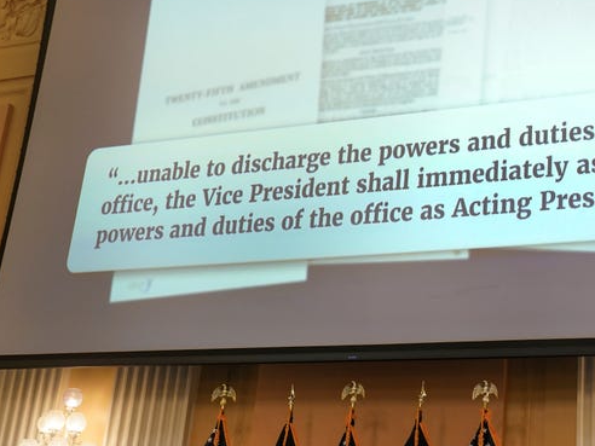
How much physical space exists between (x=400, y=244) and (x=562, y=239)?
0.75m

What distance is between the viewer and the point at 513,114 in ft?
17.0

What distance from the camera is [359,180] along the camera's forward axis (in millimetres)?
5435

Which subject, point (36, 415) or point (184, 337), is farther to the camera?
point (36, 415)

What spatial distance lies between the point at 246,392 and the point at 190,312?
81cm

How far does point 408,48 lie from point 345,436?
192 cm

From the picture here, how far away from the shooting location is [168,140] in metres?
6.09

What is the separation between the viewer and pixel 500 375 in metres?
5.61

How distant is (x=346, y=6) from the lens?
5899mm

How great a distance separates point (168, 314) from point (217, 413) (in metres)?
0.79

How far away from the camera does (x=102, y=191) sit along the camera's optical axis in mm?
6181

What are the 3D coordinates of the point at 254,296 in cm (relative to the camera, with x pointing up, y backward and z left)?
(-35, -553, 20)

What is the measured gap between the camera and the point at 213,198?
578 centimetres

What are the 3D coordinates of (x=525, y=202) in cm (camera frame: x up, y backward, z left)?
(9, -499, -99)

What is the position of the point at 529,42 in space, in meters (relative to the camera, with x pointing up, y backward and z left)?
(0.84, -5.33, -1.07)

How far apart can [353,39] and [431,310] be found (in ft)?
4.98

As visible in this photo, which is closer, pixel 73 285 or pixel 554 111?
pixel 554 111

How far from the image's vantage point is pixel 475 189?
201 inches

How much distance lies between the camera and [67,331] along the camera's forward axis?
5959mm

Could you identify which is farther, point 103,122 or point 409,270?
point 103,122

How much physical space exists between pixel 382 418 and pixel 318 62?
1.83 metres
